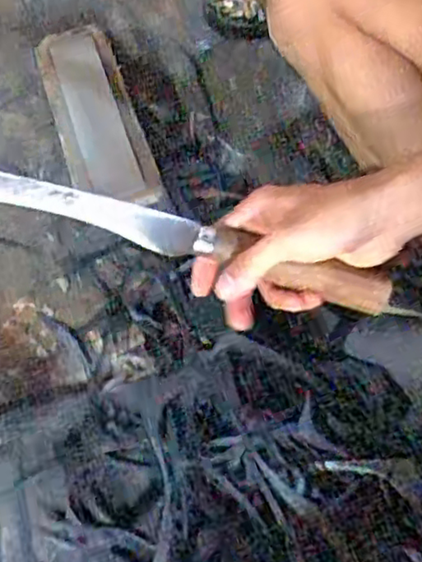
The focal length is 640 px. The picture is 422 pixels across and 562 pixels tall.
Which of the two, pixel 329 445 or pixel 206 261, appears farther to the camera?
pixel 329 445

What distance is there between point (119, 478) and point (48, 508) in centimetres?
6.8

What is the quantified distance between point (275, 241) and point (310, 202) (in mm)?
35

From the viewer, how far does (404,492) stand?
54.0 cm

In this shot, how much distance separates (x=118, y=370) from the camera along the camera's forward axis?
2.090 ft

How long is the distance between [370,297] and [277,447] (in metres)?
0.172

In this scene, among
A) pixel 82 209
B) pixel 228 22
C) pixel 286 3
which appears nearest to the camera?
pixel 82 209

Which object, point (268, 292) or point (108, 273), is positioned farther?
point (108, 273)

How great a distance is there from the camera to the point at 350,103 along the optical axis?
0.509 meters

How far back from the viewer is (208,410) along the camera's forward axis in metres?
0.600

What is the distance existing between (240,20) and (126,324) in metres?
0.379

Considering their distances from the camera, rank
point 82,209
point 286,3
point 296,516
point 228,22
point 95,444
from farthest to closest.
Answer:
point 228,22 → point 95,444 → point 296,516 → point 286,3 → point 82,209

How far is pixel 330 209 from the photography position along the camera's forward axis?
16.47 inches

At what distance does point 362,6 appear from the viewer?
0.478 meters

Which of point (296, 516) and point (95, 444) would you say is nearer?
point (296, 516)

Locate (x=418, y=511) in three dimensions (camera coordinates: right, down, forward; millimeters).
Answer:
(153, 169, 536)

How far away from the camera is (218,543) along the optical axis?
570 millimetres

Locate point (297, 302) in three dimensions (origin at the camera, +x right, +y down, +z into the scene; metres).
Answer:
(0.059, 0.013, 0.465)

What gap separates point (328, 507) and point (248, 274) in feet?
0.739

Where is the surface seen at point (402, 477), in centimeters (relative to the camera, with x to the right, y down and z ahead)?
(14.4, 14.7, 54.1)

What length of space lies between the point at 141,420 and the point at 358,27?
393 mm

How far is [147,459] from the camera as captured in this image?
1.983ft

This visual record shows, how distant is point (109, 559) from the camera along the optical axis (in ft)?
1.928
